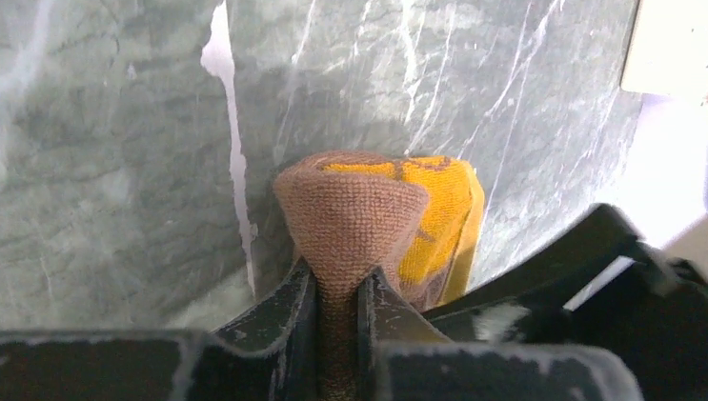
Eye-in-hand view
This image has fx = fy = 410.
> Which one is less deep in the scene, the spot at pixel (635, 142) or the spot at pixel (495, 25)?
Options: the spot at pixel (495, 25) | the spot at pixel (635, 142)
the spot at pixel (495, 25)
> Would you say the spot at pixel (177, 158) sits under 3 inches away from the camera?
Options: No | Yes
No
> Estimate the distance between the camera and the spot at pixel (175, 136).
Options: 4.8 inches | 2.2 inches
4.8 inches
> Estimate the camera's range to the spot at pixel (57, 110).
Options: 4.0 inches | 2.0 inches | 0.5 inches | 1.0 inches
4.0 inches
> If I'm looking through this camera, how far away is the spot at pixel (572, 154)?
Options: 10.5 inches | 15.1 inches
15.1 inches
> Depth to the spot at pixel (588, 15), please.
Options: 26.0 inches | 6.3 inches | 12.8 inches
12.8 inches
